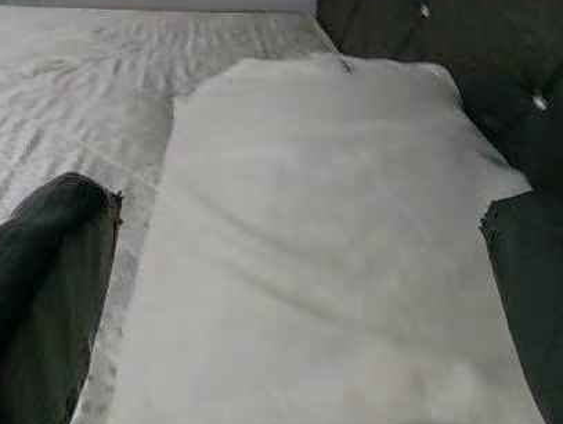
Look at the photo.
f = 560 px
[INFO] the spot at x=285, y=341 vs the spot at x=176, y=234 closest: the spot at x=285, y=341
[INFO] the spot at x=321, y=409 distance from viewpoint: 23.5 centimeters
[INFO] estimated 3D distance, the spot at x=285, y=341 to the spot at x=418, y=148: 18.8 centimeters
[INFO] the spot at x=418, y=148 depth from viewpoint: 39.1 centimeters
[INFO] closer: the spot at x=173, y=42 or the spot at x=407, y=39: the spot at x=407, y=39
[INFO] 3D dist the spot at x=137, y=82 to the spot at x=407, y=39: 43.6 centimeters
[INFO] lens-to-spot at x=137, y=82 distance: 90.8 centimeters
